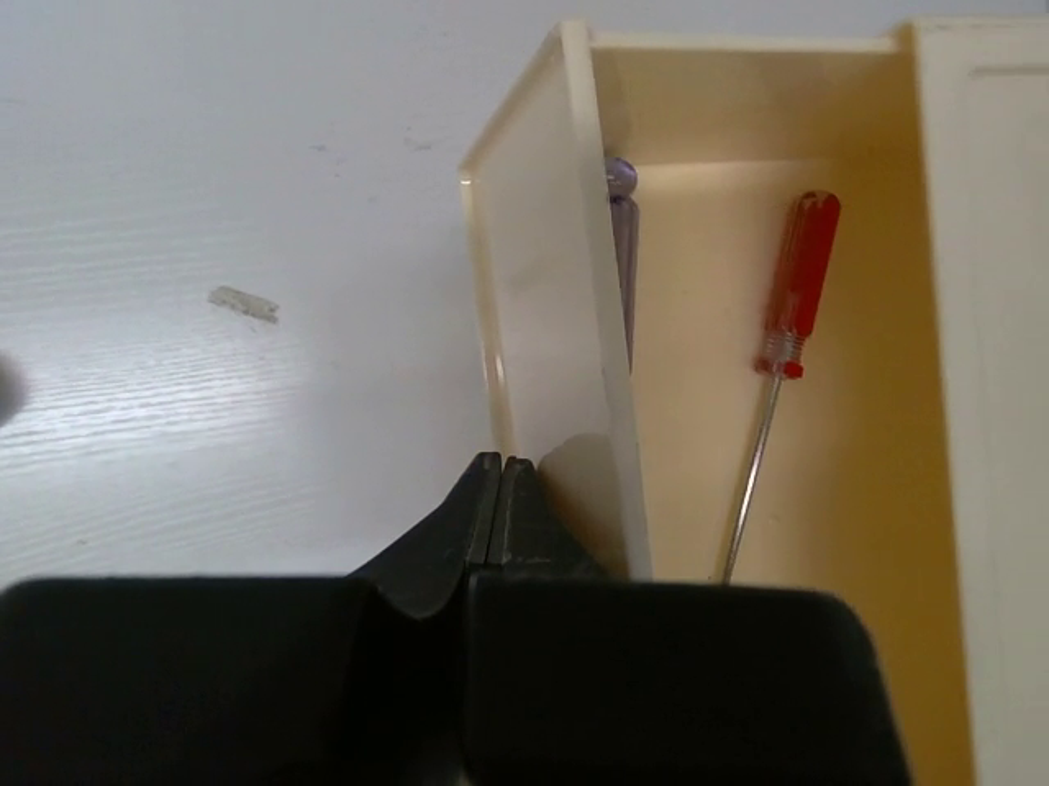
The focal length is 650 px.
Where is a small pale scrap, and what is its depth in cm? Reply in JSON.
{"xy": [240, 302], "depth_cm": 29.7}
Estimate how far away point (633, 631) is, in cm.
3.2
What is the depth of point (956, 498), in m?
0.122
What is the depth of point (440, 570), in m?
0.082
